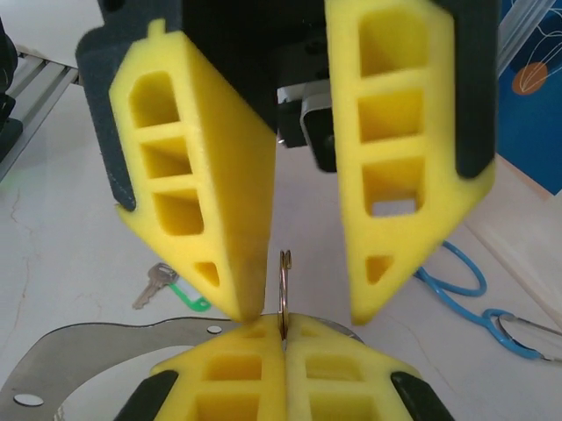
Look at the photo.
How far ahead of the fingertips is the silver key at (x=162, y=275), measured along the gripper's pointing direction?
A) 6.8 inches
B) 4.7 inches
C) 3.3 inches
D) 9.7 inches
A) 6.8 inches
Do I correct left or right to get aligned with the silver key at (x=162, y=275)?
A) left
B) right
A) left
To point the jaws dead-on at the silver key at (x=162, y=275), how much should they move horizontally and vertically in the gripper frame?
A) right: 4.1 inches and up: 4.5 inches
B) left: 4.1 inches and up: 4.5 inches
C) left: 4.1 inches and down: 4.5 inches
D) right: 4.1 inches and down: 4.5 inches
C) left: 4.1 inches and down: 4.5 inches
